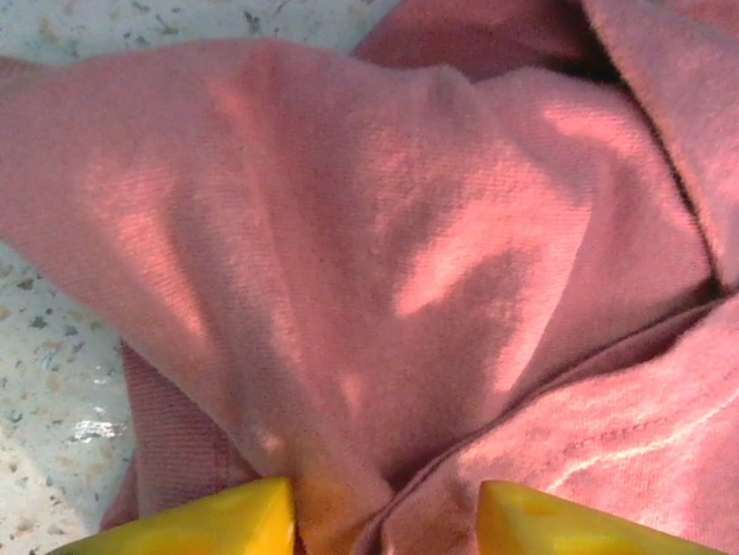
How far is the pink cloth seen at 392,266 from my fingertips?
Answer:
The distance from the fingertips to the pink cloth seen at 392,266 is 43 millimetres.
